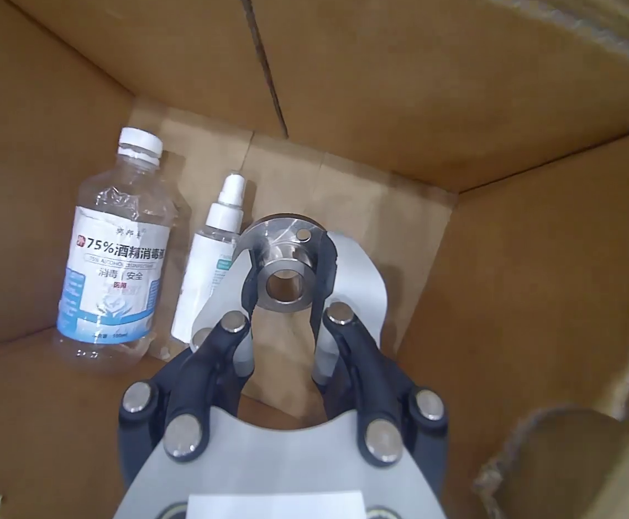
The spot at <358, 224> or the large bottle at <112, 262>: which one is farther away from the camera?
The spot at <358, 224>
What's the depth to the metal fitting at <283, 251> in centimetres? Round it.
12 cm
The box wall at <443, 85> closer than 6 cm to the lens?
No
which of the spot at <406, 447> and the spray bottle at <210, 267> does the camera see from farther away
The spray bottle at <210, 267>
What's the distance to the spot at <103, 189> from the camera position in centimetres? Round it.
16 cm
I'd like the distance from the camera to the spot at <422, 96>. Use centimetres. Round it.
11 cm
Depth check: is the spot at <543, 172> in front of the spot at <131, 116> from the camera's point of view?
Yes
